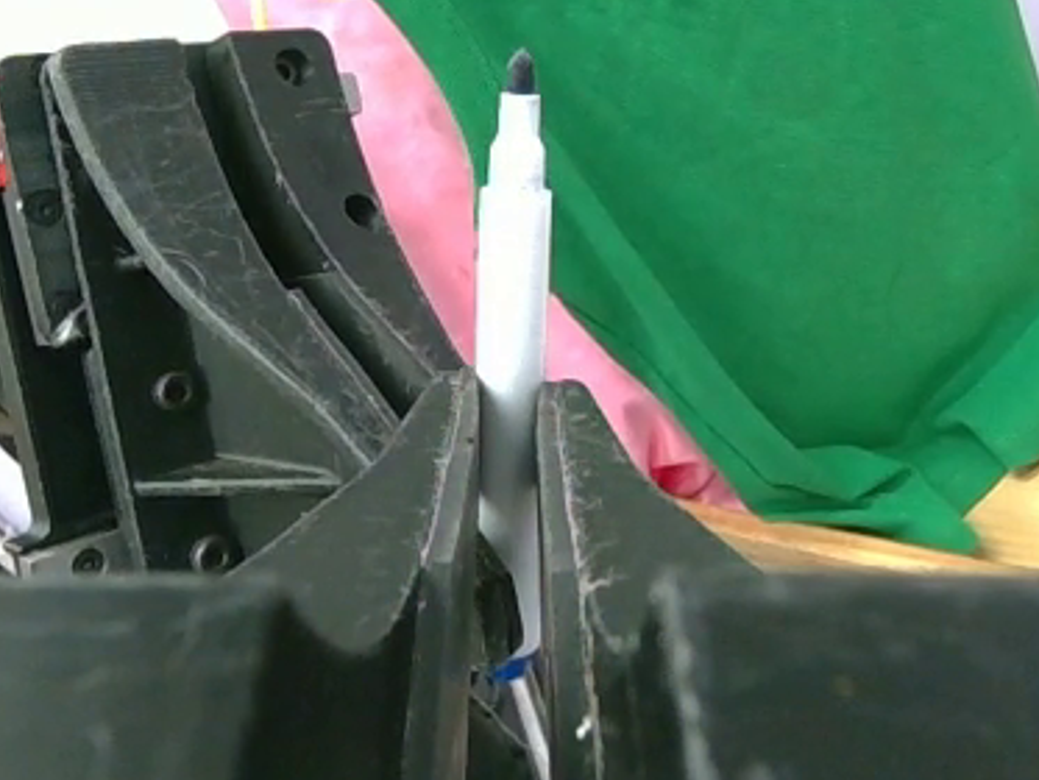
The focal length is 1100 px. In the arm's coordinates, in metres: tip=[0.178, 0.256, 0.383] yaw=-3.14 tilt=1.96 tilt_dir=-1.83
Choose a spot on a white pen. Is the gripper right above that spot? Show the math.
White pen: pixel (513, 199)
Where the gripper would land: (509, 397)
Error right in the picture ≈ 0.016 m
Error up in the picture ≈ -0.001 m
Picture right, in the arm's axes = (cos(yaw), sin(yaw)) = (cos(-3.14), sin(-3.14)) = (-1.000, -0.002)
Picture up, in the arm's axes = (-sin(yaw), cos(yaw)) = (0.002, -1.000)
Move = error right * picture right + error up * picture up = 0.016 * (-1.000, -0.002) + (-0.001) * (0.002, -1.000) = (-0.016, 0.001) m
Target = tip + move = (0.178, 0.256) + (-0.016, 0.001) = (0.162, 0.257) m
Length of the move = sqrt((-0.016)^2 + 0.001^2) = 0.016 m
Lined up (within 0.02 m)? 0.016 < 0.02, so yes
